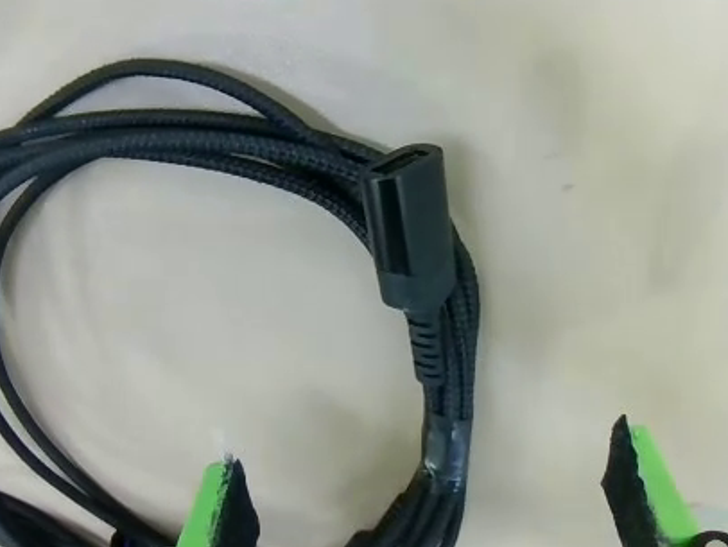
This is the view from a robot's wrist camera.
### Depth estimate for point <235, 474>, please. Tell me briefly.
That's 13.2 cm.

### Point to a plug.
<407, 223>

